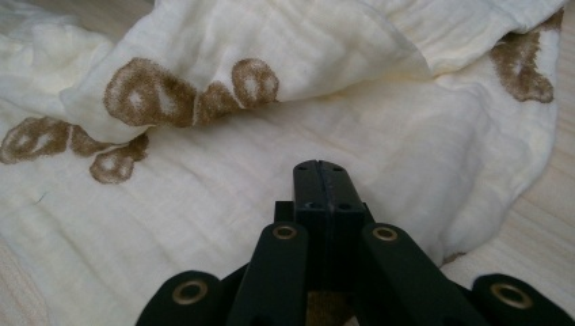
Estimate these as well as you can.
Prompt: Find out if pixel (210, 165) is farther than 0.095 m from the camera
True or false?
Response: true

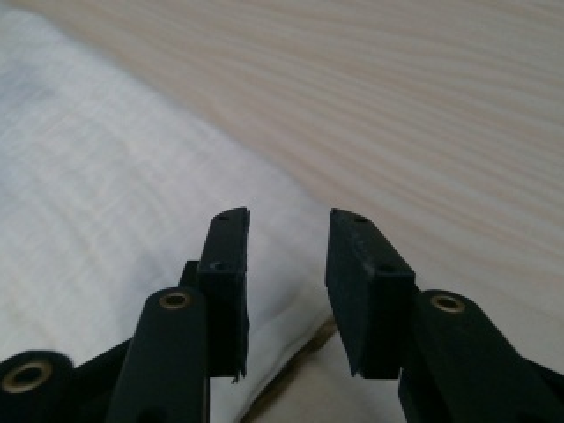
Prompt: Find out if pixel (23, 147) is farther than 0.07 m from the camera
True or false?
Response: true

